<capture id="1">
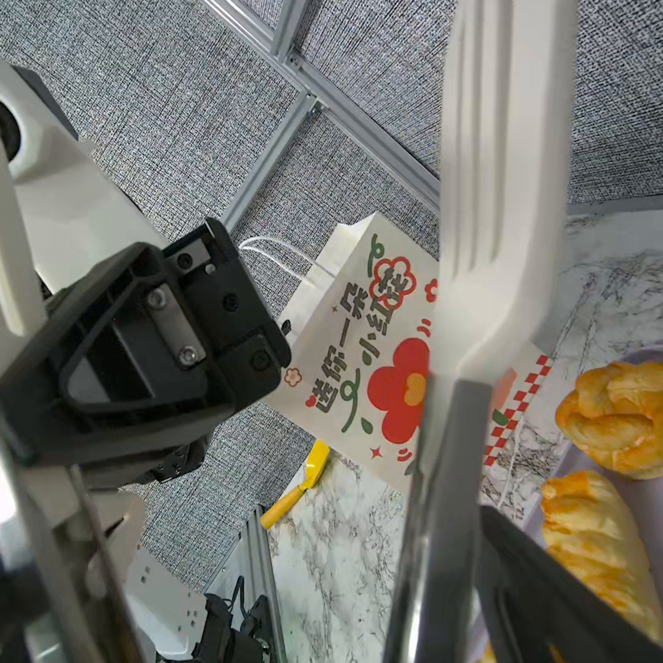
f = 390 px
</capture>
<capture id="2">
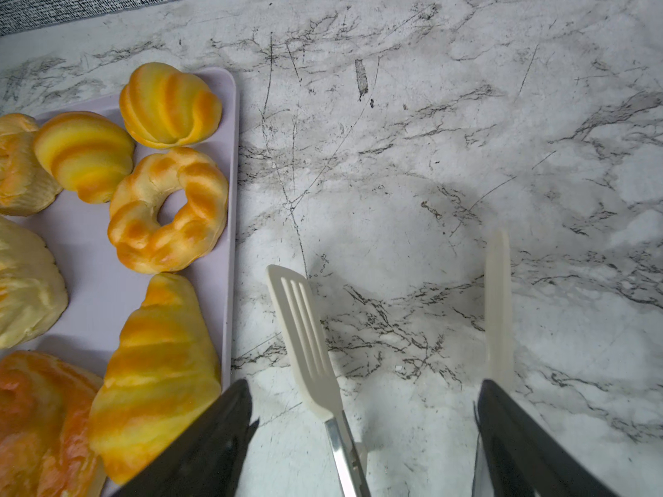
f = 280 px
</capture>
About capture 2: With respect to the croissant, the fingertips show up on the right side of the frame.
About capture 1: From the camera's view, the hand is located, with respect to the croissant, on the left.
